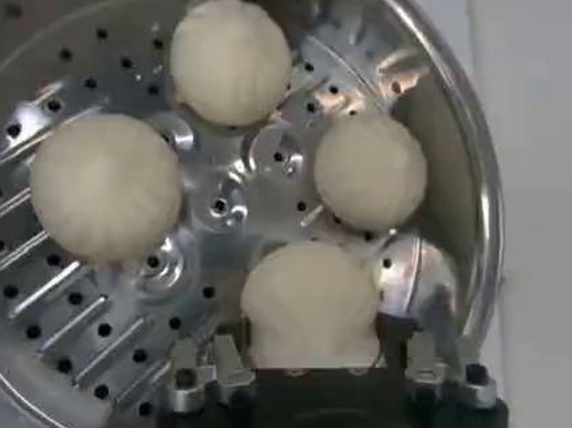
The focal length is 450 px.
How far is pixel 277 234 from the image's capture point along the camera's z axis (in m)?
0.276

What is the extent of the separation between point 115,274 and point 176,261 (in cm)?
3.2

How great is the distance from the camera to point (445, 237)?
264 millimetres

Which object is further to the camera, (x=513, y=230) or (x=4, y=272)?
(x=513, y=230)

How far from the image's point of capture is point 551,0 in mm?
479

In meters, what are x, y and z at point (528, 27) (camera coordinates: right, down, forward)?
(0.278, -0.214, 0.503)

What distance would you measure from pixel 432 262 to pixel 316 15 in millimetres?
179

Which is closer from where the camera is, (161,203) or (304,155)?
(161,203)

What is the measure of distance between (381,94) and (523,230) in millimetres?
287

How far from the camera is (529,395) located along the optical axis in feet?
1.464

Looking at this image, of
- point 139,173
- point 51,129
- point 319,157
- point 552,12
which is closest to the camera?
point 139,173

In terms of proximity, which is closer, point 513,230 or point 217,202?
point 217,202

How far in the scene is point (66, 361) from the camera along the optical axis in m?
0.223

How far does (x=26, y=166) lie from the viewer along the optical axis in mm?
237

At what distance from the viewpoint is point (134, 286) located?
241mm

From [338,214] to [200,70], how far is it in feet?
0.392

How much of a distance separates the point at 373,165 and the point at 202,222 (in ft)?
0.350

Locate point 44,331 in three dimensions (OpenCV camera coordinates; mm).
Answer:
(-120, 58, 220)

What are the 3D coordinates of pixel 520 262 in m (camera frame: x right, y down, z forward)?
(0.261, 0.054, 0.484)

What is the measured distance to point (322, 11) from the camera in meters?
0.296

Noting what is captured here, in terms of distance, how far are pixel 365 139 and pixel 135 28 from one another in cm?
15.5

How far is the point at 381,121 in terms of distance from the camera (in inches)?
10.60

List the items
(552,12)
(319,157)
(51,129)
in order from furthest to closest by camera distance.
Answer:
1. (552,12)
2. (319,157)
3. (51,129)
